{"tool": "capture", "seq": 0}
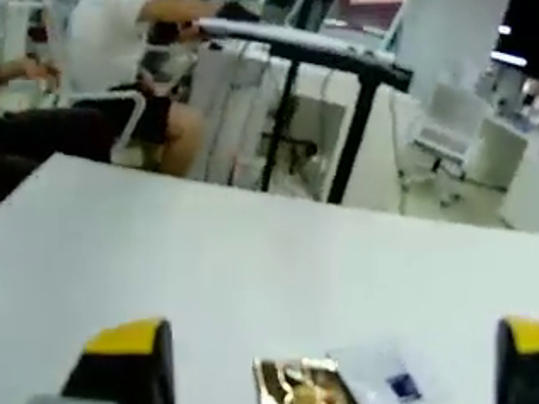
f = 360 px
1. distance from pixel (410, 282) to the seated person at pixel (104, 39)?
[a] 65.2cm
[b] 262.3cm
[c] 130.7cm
c
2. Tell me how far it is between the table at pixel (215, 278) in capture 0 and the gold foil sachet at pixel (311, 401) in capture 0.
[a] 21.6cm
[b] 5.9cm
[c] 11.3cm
c
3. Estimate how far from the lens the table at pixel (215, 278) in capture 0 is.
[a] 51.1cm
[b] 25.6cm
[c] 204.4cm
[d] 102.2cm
b
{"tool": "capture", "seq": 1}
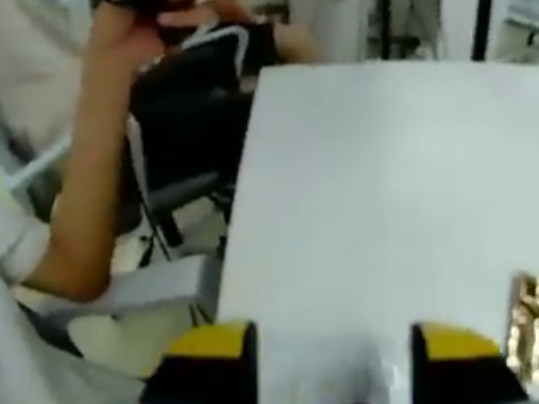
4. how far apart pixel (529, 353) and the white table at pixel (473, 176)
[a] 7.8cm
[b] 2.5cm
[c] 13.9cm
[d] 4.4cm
c
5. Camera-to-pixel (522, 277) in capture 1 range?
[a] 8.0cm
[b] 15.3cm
b
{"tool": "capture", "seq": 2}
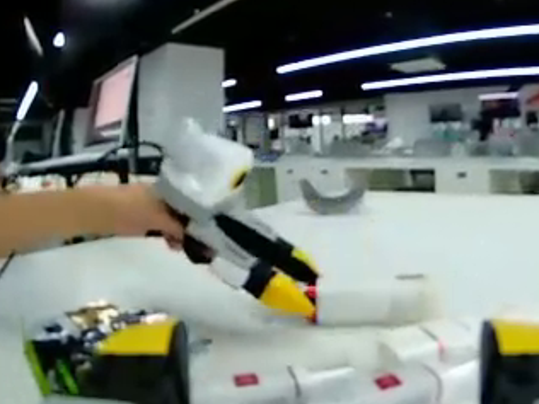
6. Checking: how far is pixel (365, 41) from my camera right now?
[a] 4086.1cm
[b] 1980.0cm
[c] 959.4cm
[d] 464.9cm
d
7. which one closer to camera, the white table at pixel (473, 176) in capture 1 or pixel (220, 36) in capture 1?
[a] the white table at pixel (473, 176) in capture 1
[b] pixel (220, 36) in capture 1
a
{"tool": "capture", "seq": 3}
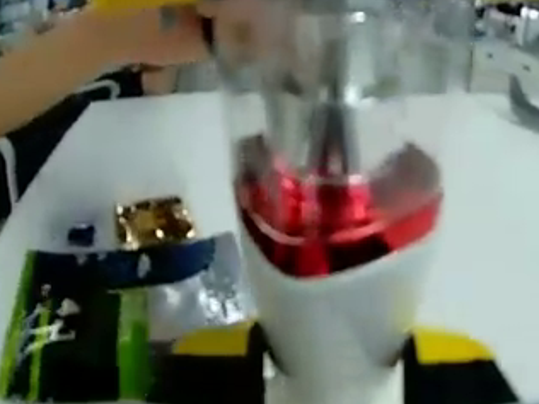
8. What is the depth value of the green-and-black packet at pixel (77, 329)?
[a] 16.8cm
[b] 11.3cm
a
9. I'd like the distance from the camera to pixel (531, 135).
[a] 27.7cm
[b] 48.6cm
b
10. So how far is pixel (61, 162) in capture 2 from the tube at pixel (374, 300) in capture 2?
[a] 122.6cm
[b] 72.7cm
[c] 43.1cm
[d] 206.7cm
b
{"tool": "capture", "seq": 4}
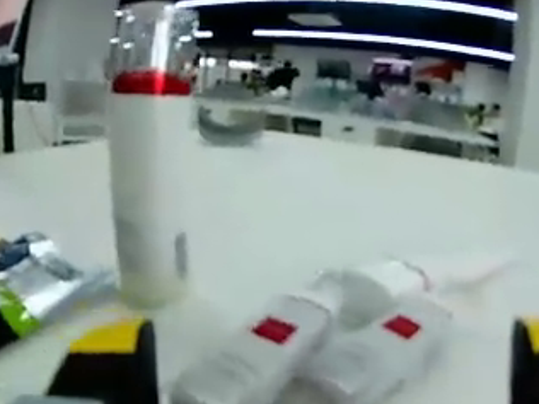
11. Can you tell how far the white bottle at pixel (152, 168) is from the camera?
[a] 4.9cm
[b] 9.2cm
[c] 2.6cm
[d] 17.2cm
d
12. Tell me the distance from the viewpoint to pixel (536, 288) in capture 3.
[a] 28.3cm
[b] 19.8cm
b
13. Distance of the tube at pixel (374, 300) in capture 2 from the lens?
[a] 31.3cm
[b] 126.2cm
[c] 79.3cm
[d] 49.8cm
a
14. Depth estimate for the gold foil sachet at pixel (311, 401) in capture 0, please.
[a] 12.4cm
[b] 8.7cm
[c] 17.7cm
c
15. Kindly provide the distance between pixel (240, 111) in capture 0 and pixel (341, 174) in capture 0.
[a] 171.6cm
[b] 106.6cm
b
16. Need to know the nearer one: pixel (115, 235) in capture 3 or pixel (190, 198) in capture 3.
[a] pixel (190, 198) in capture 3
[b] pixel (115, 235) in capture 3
b
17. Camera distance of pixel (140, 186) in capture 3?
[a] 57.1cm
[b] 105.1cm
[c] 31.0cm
c
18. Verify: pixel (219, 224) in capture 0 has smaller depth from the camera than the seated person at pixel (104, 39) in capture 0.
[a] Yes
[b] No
a
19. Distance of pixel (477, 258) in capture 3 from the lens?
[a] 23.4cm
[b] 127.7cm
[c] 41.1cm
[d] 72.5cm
a
